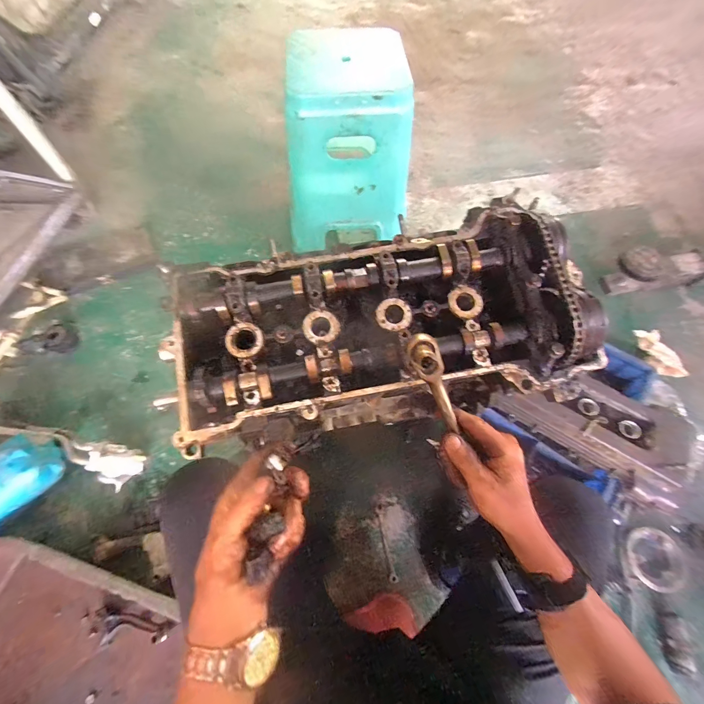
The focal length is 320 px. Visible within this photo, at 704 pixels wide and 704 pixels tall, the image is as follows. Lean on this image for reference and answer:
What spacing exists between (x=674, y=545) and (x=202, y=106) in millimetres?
2095

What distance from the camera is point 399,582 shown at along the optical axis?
0.709 metres

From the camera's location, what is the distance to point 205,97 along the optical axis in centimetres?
137.3

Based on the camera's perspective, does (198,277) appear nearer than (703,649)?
Yes

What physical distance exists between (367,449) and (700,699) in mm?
799

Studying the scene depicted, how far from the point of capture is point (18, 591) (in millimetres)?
688

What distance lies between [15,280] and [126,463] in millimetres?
618

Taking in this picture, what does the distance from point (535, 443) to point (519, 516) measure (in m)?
0.558

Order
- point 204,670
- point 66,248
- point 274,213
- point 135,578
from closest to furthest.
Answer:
point 204,670 → point 135,578 → point 66,248 → point 274,213

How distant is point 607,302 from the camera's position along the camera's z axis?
104.8cm

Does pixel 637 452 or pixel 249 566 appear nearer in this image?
pixel 249 566

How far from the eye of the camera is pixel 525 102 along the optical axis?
1.580 m

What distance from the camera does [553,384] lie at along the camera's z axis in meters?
0.366

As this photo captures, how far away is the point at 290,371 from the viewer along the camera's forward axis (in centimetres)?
37.6

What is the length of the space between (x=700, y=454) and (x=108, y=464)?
137.2 centimetres

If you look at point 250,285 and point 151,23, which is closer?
point 250,285

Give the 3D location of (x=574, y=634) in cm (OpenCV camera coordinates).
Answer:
(21.3, 27.0, 30.8)

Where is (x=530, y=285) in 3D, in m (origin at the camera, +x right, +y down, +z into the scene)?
(0.202, -0.076, 0.365)

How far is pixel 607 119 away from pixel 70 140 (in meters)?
2.125

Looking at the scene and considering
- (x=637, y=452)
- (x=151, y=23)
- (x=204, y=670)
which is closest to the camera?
(x=204, y=670)

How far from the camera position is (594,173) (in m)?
1.275

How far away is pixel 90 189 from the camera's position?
1223 millimetres

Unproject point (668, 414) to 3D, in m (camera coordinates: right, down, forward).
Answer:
(0.686, 0.135, 0.697)
